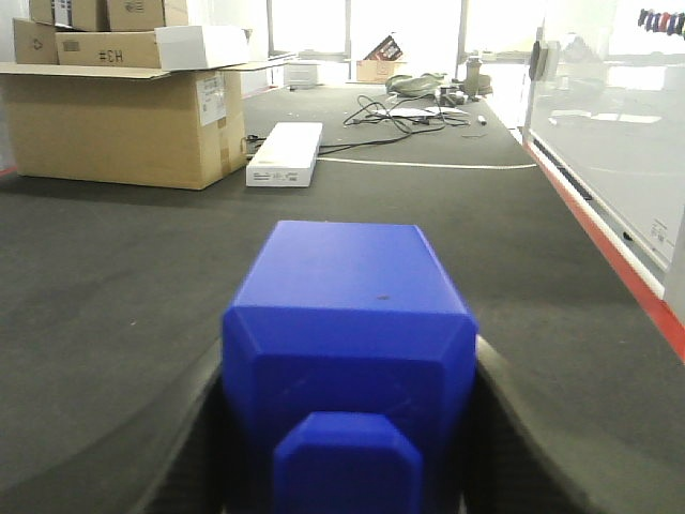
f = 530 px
### What's the camera's distance to pixel (x=156, y=235)?
Approximately 35.1 in

### What distance separates pixel (x=652, y=316) from the camera?
Approximately 25.6 in

### Can you see whether pixel (x=133, y=384) or pixel (x=499, y=210) is farther from the camera?
Pixel (x=499, y=210)

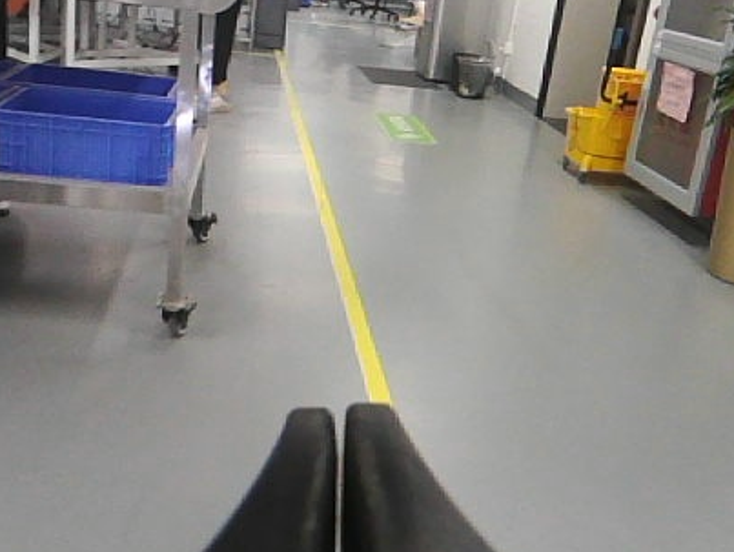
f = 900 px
### What's the camera's distance to pixel (x=30, y=168)?
Approximately 83.5 in

### What distance separates pixel (x=28, y=73) from the camera?
Approximately 98.7 in

### Can you see whether pixel (x=22, y=505) or pixel (x=536, y=408) is farther from the camera?
Pixel (x=536, y=408)

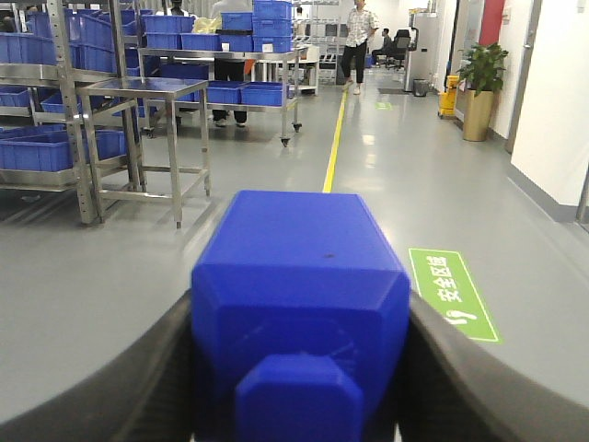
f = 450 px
### What's the camera's distance to pixel (x=30, y=352)?
Approximately 63.0 in

### What distance separates pixel (x=208, y=273) from the camera?
Approximately 3.6 in

### Can you see whether pixel (x=414, y=314) or pixel (x=46, y=174) is farther from the camera?
Pixel (x=46, y=174)

